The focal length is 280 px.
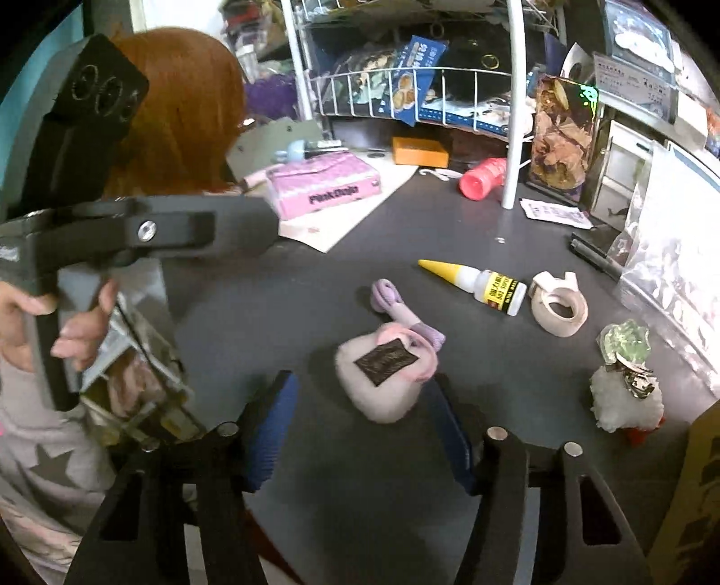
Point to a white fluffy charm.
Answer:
(628,396)

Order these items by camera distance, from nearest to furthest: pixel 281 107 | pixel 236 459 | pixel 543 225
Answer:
pixel 236 459 < pixel 543 225 < pixel 281 107

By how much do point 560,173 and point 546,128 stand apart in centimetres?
5.6

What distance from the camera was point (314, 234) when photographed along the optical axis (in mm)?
238

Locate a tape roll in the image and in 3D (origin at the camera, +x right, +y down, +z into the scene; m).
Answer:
(558,306), at (0.138, 0.000, 0.156)

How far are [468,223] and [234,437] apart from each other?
239 millimetres

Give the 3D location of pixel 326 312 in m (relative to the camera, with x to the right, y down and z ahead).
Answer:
(-0.021, 0.004, 0.182)

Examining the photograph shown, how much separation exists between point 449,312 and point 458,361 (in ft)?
0.116

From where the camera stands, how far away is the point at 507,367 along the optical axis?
0.456ft

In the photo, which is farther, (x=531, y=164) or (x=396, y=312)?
(x=531, y=164)

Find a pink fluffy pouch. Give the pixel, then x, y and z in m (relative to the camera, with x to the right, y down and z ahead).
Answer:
(383, 383), at (0.011, 0.035, 0.125)

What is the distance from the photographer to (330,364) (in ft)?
0.514

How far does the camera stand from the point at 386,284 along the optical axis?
0.171 m

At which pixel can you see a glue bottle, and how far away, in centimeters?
[477, 284], 16.3 centimeters

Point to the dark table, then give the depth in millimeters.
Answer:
(315,288), 198 millimeters

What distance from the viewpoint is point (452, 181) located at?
291 mm

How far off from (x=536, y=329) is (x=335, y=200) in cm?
21.2

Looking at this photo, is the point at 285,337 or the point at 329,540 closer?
the point at 329,540

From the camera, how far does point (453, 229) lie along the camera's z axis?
0.741ft

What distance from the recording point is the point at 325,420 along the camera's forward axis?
5.29 inches

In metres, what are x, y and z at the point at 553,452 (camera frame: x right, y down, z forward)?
(0.064, 0.049, 0.065)

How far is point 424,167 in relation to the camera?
0.323 metres
